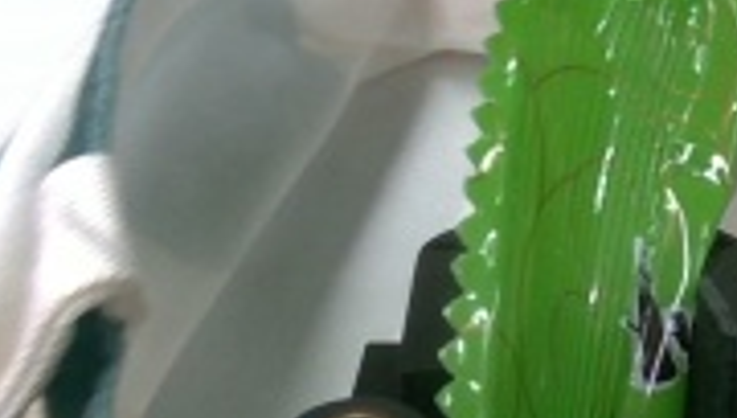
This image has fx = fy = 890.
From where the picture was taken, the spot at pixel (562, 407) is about 8 cm away.
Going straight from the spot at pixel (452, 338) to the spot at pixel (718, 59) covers 4 cm.
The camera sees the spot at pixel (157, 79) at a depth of 22 cm.
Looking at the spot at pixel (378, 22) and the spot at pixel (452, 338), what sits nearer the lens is the spot at pixel (452, 338).
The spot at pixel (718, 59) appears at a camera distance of 8 cm.
